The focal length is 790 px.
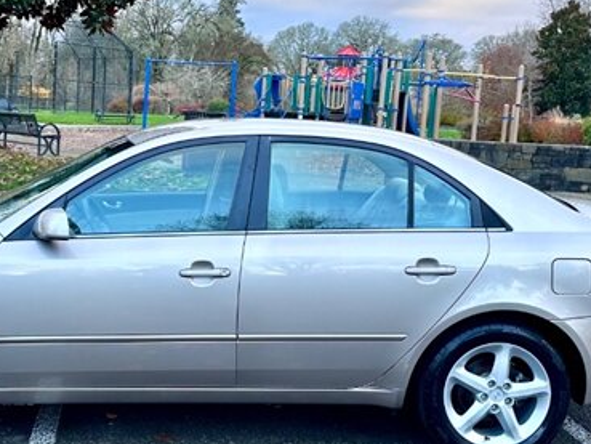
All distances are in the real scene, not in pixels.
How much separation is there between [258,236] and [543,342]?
1365 mm

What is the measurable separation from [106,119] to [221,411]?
3003cm

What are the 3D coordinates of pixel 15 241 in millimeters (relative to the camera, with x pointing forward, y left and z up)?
(3328, 1224, -86)

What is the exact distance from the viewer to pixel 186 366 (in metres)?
3.48

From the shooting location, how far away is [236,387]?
11.7 feet

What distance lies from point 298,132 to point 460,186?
0.79 metres

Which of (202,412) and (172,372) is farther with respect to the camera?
(202,412)

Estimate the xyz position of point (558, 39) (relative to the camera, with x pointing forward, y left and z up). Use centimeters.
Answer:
(3144, -990, 701)

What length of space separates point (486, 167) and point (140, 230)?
1.71 m

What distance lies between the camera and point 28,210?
3400 mm

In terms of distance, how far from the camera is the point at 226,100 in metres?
40.9

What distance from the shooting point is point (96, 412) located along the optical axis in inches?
157

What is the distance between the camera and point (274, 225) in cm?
357

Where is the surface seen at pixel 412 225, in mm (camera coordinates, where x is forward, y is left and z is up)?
(3710, -522, -12)

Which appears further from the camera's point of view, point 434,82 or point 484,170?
point 434,82

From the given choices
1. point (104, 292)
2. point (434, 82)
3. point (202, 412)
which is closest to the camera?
point (104, 292)

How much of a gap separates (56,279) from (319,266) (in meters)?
1.14

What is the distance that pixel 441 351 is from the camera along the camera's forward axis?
3.68 meters

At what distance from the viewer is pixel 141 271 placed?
3357 mm

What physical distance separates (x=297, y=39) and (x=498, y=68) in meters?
15.7

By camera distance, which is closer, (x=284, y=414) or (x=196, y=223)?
(x=196, y=223)

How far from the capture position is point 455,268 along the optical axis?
142 inches

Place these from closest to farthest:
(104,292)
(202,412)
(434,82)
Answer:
(104,292)
(202,412)
(434,82)
